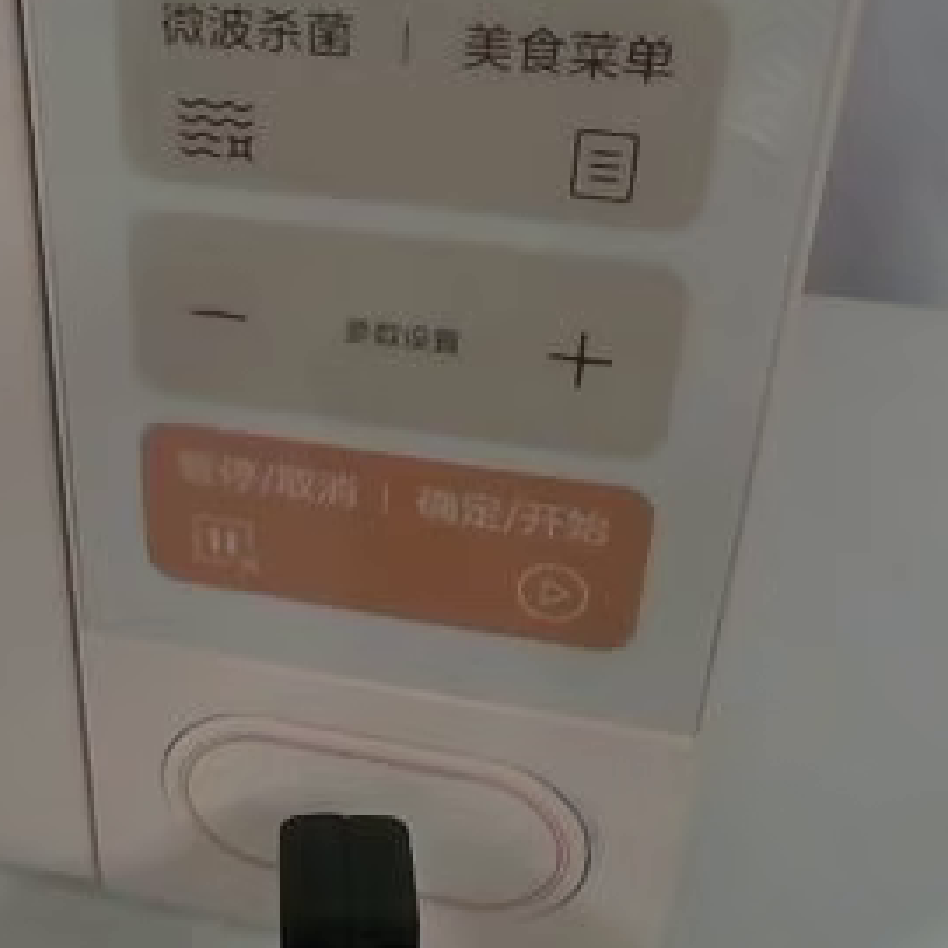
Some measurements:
<question>What's the distance from my viewpoint to the button? A rough figure will do. Don't use digits.</question>
<answer>Eighteen centimetres</answer>
<question>Please report the distance between the lens and the orange key. A rough figure will do. Don't use digits.</question>
<answer>Sixteen centimetres</answer>
<question>How much does the orange key measure along its longest side? A rough figure will do. Don't use digits.</question>
<answer>Six centimetres</answer>
